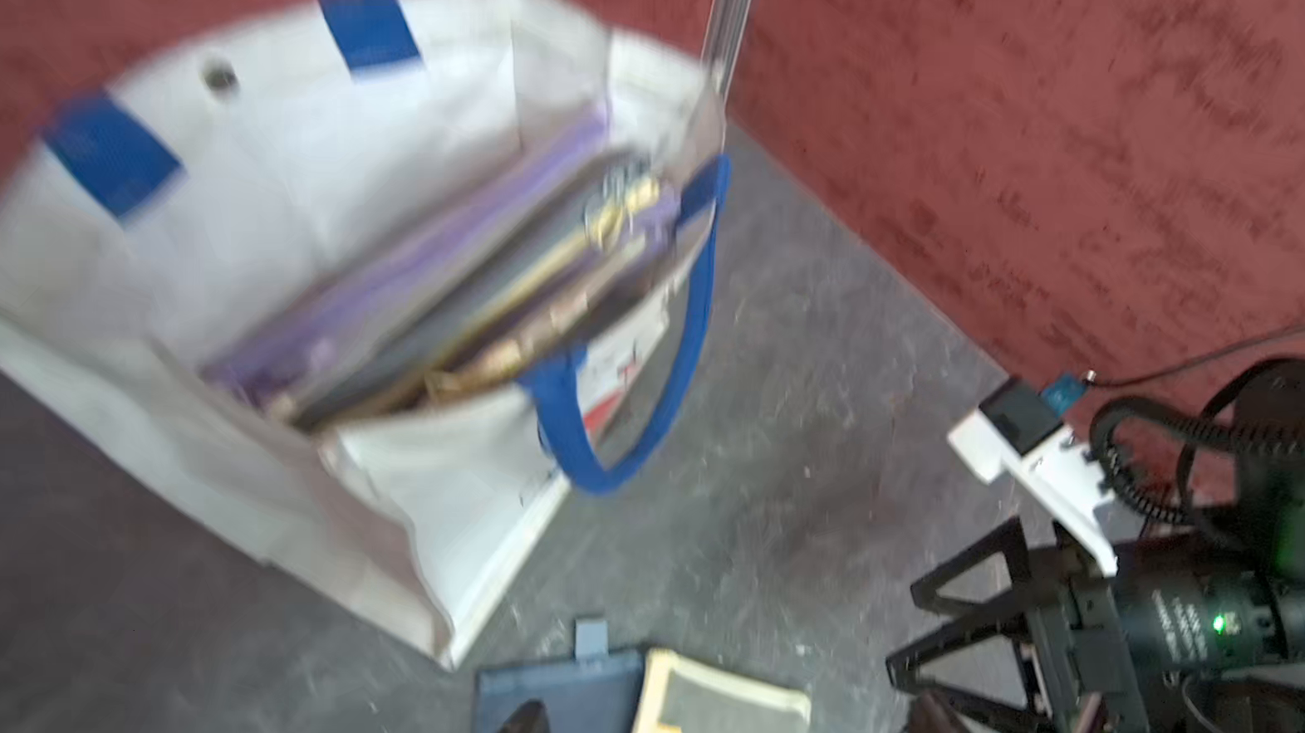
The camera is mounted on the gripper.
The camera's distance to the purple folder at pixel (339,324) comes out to 26.2 cm.
